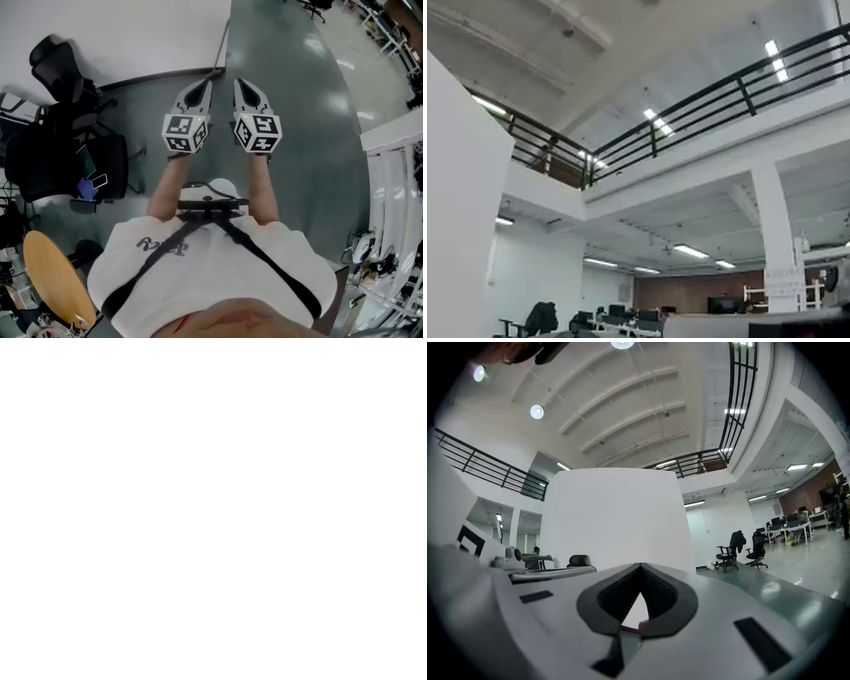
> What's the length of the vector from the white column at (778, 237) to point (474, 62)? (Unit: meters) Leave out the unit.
6.52
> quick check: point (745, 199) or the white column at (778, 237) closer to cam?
white column at (778, 237)
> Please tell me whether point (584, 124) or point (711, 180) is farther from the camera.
point (584, 124)
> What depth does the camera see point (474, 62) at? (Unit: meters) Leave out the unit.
4.56
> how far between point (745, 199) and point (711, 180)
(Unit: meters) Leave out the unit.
0.95
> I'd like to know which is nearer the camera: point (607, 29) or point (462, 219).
point (462, 219)
